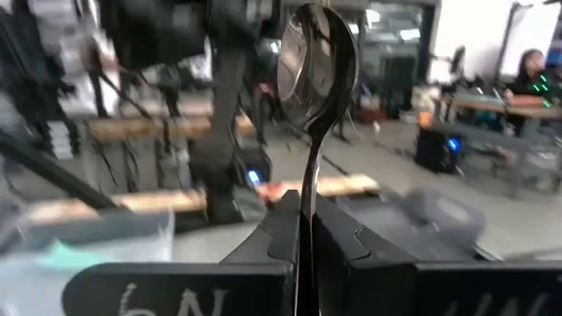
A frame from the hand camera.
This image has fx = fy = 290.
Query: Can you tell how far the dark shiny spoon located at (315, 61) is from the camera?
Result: Close to 0.10 m.
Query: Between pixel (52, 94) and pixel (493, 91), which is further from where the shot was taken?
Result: Pixel (493, 91) is further.
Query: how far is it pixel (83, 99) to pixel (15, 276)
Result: Close to 1.34 m.
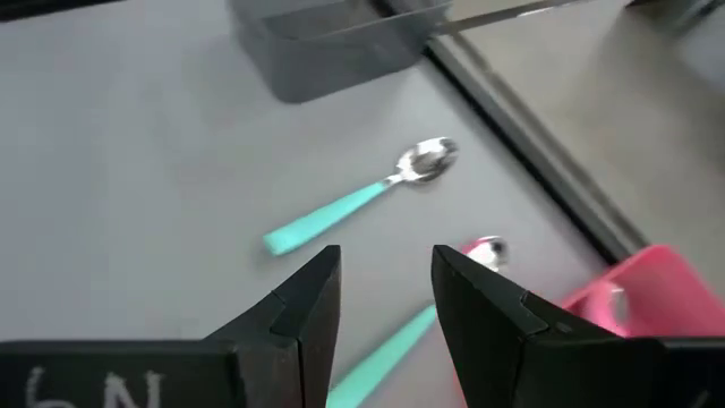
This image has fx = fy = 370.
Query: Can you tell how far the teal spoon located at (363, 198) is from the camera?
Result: Close to 0.31 m.
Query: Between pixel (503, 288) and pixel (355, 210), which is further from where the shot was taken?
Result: Pixel (355, 210) is further.
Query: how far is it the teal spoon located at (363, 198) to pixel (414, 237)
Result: Close to 0.05 m.
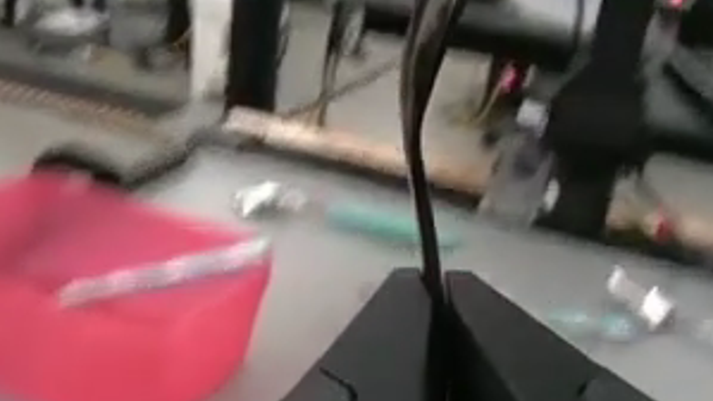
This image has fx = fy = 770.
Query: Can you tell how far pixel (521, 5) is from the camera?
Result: Close to 1.16 m.
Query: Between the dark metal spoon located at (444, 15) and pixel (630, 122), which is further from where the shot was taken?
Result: Pixel (630, 122) is further.
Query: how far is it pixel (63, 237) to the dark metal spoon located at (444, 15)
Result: Close to 0.44 m.
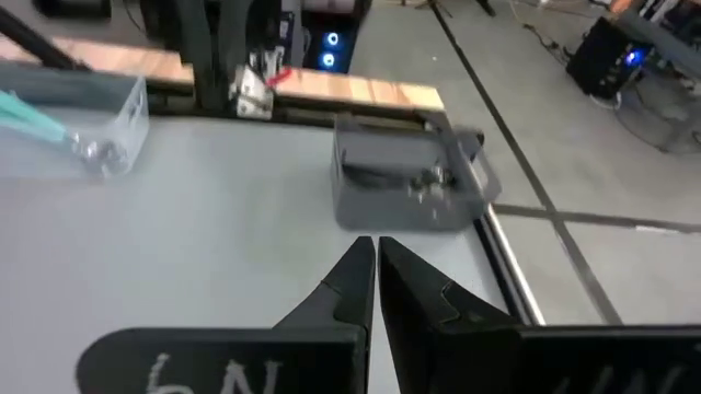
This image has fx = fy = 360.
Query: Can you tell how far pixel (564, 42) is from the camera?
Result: Close to 3.54 m.
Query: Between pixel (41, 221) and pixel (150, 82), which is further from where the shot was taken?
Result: Pixel (150, 82) is further.
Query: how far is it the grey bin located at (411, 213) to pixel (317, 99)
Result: Close to 0.28 m.
